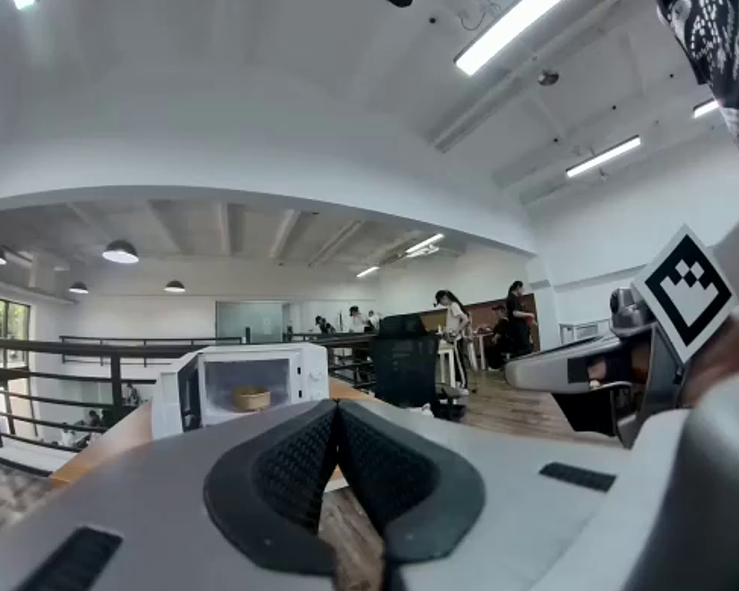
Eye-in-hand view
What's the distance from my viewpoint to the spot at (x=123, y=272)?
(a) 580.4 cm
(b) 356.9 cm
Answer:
(b) 356.9 cm
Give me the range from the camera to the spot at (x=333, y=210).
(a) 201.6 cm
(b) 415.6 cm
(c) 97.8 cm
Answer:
(a) 201.6 cm
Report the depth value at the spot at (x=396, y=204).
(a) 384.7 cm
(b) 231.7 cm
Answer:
(b) 231.7 cm
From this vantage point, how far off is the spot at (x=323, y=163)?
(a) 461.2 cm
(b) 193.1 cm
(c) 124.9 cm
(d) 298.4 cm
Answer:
(b) 193.1 cm
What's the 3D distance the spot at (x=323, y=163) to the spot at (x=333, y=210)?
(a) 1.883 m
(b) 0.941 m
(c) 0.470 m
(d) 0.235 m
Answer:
(c) 0.470 m
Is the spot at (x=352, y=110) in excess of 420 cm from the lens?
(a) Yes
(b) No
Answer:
(b) No
